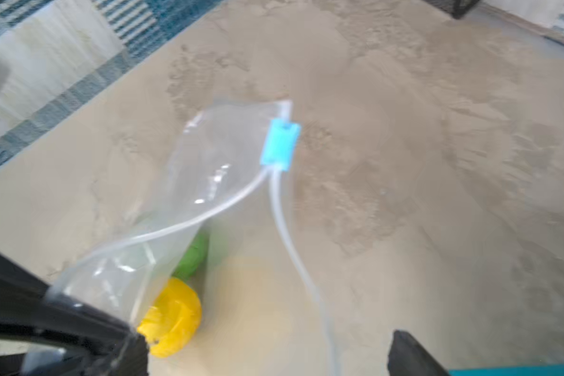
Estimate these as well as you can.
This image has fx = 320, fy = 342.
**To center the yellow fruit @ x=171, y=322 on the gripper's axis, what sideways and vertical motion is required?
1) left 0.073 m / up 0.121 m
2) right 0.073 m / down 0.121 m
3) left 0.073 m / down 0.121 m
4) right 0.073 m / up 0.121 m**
3) left 0.073 m / down 0.121 m

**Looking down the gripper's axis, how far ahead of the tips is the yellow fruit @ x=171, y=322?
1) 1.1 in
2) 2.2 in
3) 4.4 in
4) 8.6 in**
3) 4.4 in

